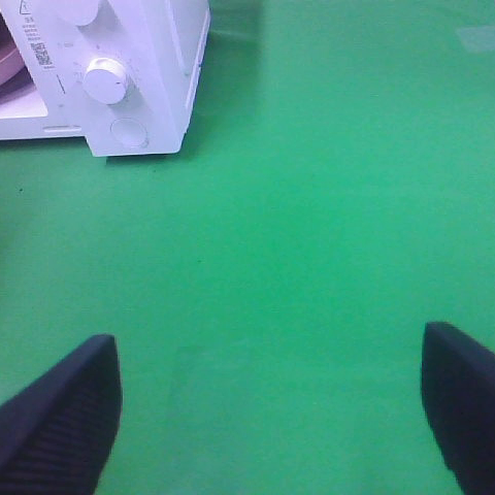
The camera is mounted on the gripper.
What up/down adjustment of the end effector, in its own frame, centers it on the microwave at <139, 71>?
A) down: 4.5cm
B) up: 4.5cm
B) up: 4.5cm
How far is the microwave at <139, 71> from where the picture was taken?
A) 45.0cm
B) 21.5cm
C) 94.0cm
A) 45.0cm
